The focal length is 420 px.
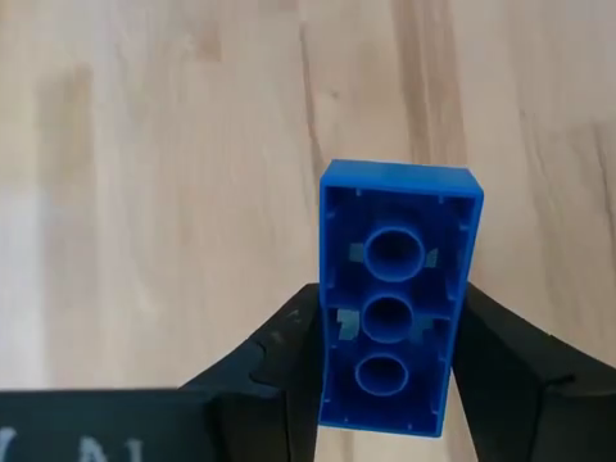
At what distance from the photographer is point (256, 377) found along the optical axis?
0.06 meters

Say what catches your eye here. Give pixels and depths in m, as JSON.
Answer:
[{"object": "small blue studded plastic brick", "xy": [397, 313], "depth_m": 0.092}]

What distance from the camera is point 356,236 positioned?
3.49 inches

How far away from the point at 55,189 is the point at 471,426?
0.910ft

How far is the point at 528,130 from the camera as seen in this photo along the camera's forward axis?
159 mm

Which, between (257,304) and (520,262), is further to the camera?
(257,304)

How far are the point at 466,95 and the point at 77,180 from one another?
0.23 m

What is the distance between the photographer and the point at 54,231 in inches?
10.65

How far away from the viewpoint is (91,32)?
268mm

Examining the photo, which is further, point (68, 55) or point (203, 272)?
point (68, 55)

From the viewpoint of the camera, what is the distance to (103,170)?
25.6 cm

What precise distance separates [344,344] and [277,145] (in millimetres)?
132

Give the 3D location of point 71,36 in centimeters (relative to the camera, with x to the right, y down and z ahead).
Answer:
(-14.9, -12.3, 27.5)

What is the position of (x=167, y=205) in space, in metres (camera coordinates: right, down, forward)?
(-0.076, -0.014, 0.234)

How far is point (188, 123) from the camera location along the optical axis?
23.2 centimetres

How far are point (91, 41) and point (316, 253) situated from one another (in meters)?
0.20

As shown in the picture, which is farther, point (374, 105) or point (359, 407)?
point (374, 105)

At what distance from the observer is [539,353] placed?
64 millimetres
